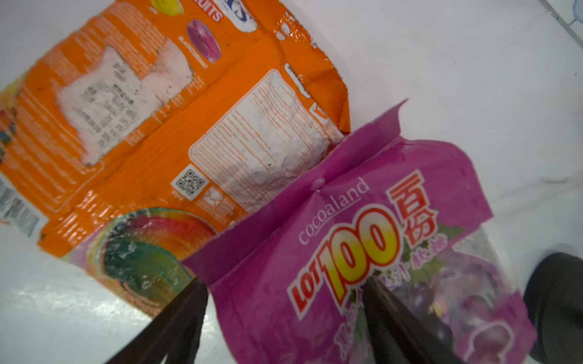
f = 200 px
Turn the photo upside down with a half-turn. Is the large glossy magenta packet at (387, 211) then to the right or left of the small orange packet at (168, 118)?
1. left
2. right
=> 1. left
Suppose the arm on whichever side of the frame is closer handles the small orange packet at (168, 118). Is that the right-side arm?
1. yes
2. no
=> 2. no
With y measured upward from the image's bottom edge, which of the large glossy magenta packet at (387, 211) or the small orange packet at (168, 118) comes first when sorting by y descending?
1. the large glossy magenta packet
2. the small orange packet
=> 2. the small orange packet
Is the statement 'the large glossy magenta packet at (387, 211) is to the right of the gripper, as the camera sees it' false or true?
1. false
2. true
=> 2. true
